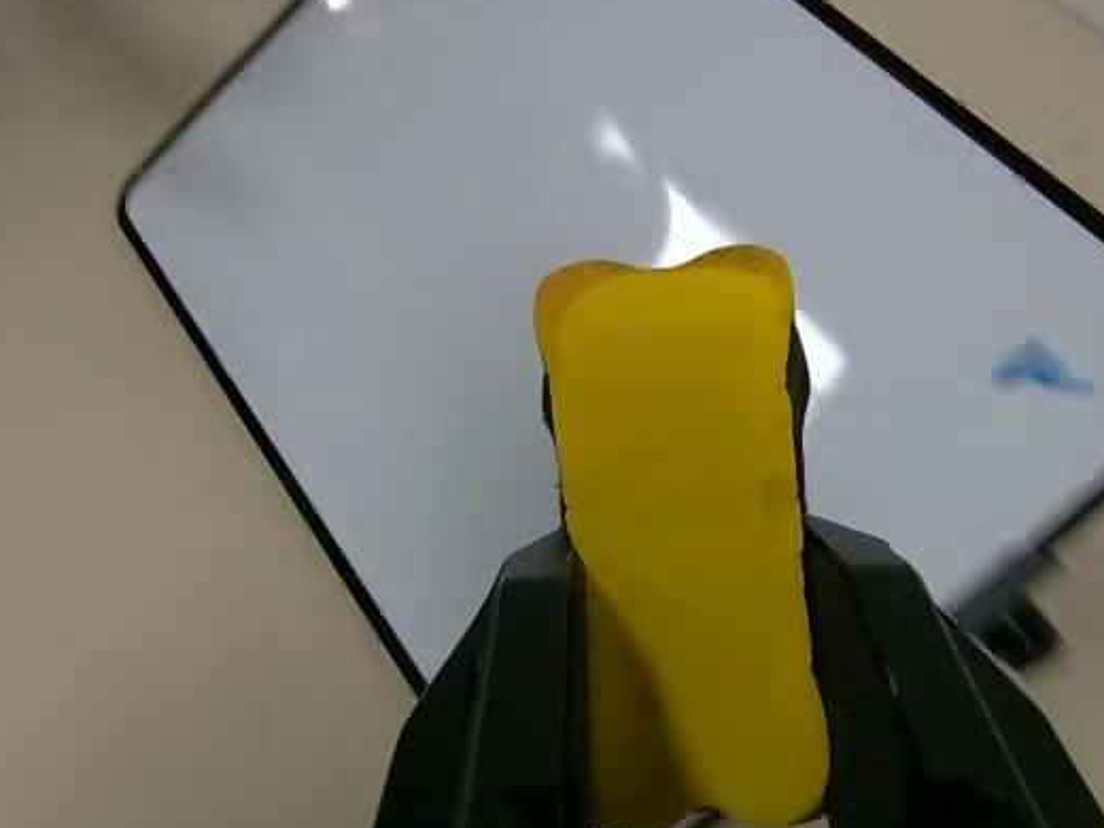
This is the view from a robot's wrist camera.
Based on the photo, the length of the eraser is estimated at 5.9 cm.
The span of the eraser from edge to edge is 2.3 cm.
